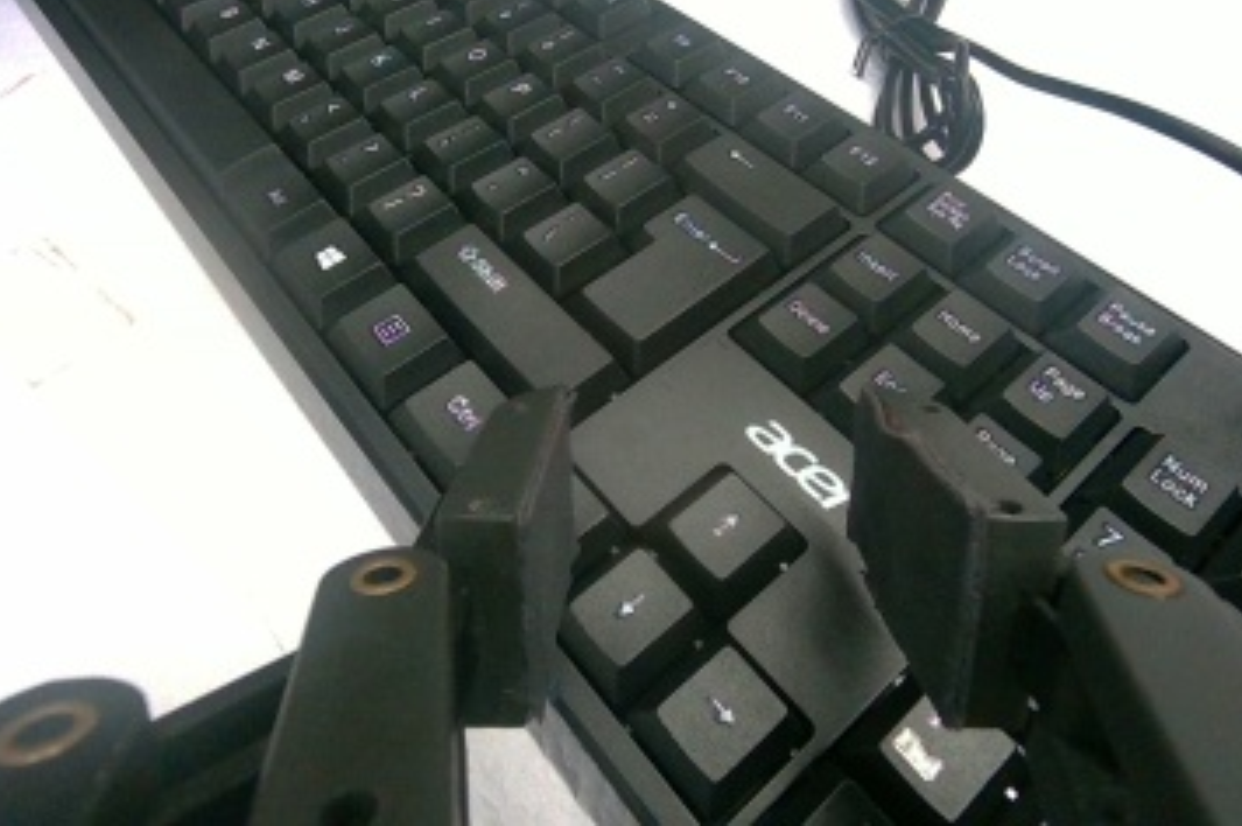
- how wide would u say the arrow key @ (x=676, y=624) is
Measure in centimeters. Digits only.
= 1.8
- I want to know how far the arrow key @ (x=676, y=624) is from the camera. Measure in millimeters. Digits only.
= 108
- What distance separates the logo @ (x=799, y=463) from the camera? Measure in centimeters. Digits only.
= 12.5
